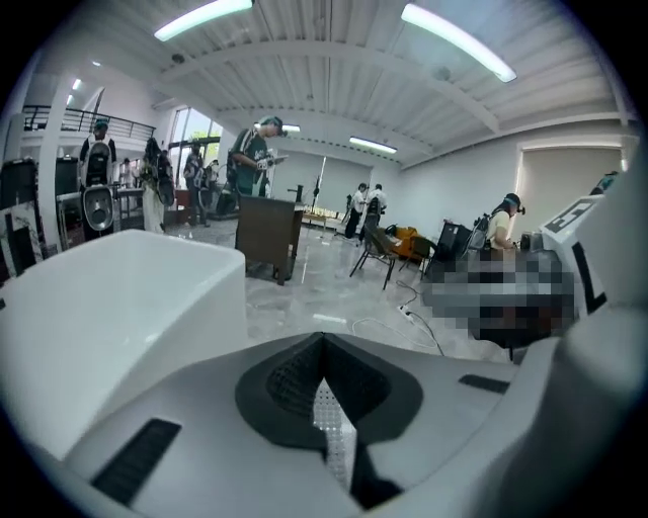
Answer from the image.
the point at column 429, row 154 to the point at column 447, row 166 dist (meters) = 0.59
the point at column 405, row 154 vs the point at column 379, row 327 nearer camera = point at column 379, row 327
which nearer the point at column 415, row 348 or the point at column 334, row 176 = point at column 415, row 348
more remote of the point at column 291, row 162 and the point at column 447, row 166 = point at column 291, row 162
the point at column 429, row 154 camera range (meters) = 2.82
